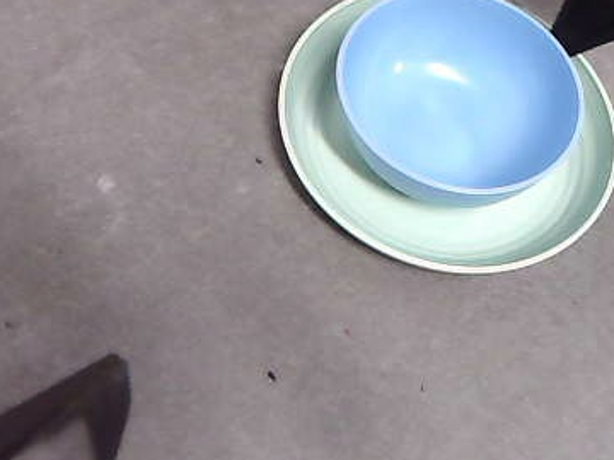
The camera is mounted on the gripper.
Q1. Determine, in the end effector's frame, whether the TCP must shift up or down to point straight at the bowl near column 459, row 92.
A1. down

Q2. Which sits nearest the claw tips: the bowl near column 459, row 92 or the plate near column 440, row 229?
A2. plate

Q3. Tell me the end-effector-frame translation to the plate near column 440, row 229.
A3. right 1.1 cm / down 10.1 cm / forward 28.8 cm

